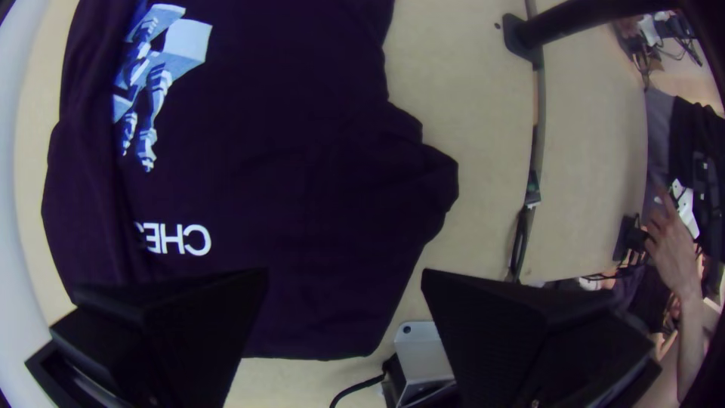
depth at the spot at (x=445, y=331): 3.3 inches
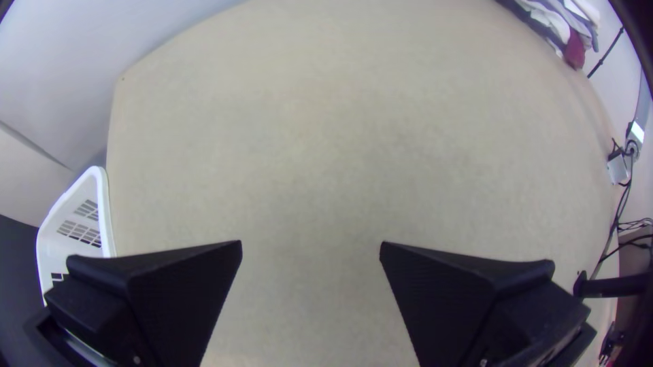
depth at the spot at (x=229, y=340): 7.5 inches
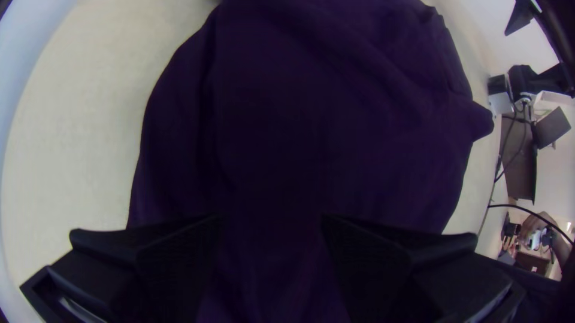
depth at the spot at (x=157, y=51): 5.5 inches
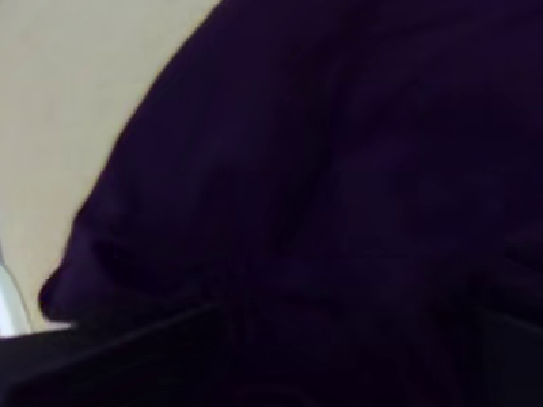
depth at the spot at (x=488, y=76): 5.2 inches
